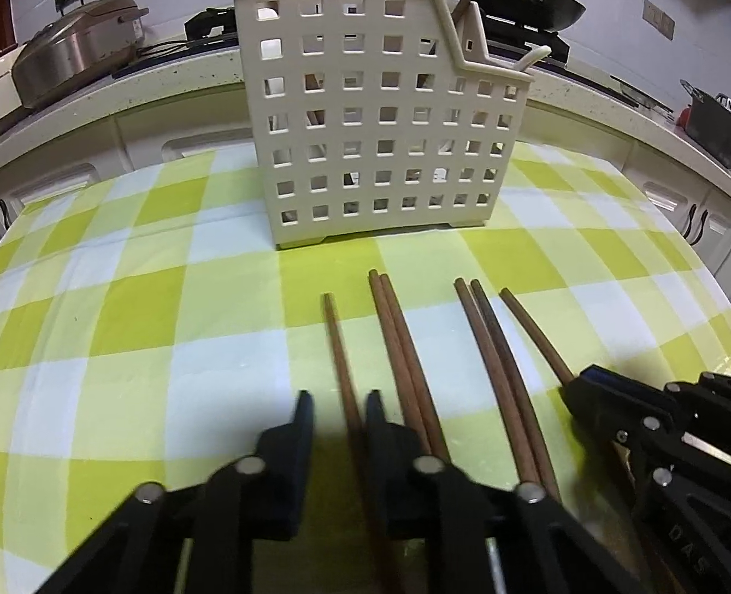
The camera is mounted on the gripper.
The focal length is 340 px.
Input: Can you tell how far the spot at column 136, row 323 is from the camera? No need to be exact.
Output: 15 centimetres.
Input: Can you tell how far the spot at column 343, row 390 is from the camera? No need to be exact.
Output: 13 centimetres.
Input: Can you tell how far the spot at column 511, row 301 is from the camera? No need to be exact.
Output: 17 centimetres.
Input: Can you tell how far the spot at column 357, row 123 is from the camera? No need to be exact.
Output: 14 centimetres.
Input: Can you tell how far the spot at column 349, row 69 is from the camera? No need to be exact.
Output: 12 centimetres.
